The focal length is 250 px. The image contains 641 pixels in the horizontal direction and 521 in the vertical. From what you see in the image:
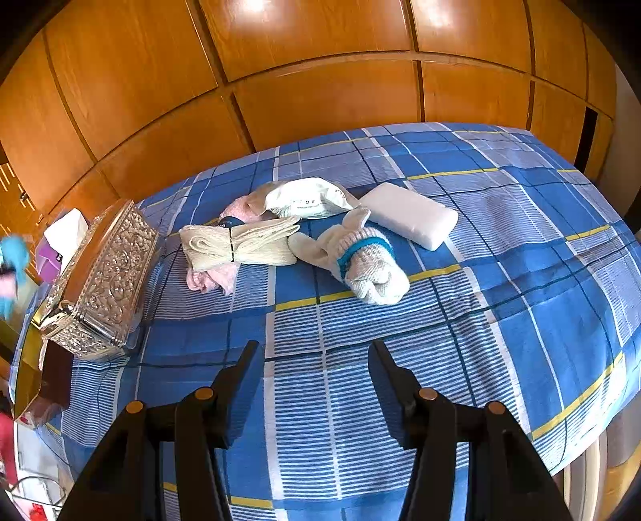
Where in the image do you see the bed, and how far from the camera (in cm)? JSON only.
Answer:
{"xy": [441, 321], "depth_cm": 16.6}

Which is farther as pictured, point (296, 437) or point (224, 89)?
point (224, 89)

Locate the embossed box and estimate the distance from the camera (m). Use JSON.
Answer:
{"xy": [108, 276], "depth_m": 0.176}

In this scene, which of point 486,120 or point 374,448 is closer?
point 374,448

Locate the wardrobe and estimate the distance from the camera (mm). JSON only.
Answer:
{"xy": [321, 91], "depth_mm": 384}

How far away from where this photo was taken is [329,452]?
5.01 inches

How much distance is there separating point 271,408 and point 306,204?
0.625ft

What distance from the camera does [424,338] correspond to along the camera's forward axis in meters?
0.161

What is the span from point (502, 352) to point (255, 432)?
0.186 meters

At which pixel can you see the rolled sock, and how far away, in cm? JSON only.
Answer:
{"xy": [367, 264], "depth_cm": 15.7}

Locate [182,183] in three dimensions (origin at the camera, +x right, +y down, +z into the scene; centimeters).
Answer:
(-28.9, -21.0, 45.1)

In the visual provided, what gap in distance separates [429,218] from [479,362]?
0.140 meters

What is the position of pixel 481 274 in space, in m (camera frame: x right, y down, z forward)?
(0.146, -0.005, 0.181)

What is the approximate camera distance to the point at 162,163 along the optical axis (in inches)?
17.50

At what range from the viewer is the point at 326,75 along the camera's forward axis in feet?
1.167

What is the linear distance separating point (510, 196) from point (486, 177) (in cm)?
4.9

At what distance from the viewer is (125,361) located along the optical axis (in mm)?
193

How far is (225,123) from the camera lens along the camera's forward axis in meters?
0.410

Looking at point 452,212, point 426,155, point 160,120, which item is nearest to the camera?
point 452,212

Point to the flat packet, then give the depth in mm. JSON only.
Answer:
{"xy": [413, 214], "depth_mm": 221}

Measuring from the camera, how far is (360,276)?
155 mm

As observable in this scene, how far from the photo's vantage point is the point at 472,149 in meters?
0.316

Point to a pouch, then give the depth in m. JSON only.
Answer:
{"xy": [309, 198], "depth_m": 0.240}
